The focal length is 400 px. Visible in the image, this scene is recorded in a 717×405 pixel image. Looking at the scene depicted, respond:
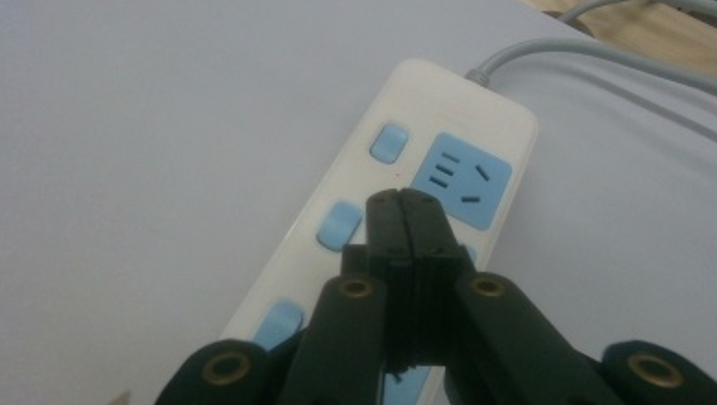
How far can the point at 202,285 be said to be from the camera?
0.167 metres

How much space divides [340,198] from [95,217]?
109 millimetres

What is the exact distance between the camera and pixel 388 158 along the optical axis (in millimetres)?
164

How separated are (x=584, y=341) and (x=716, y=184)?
0.124 metres

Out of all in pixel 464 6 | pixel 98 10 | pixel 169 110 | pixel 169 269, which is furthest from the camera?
pixel 464 6

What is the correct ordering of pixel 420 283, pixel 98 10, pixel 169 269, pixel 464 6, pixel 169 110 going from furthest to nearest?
pixel 464 6 → pixel 98 10 → pixel 169 110 → pixel 169 269 → pixel 420 283

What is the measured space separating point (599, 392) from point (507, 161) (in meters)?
0.130

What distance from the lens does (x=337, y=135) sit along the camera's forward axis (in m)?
0.202

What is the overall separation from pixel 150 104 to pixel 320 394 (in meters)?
0.193

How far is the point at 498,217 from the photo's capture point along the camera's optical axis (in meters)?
0.157

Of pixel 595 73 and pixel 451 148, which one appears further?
pixel 595 73

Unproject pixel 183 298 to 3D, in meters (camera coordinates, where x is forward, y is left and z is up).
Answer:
(0.164, 0.071, -0.039)

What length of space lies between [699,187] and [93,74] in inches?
12.66

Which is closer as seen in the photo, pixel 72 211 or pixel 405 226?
pixel 405 226

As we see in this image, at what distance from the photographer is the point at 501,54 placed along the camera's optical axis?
0.211m

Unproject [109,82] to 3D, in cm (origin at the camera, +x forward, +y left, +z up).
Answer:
(20.2, 12.6, 6.1)

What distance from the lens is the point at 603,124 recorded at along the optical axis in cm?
22.1

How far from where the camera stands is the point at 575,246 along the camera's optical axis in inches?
7.46

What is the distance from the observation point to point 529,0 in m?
0.286

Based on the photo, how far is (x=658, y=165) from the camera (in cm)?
21.4

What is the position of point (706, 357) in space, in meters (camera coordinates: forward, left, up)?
(0.174, -0.153, -0.068)

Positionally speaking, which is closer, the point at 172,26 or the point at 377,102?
the point at 377,102

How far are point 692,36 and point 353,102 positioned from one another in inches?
10.73
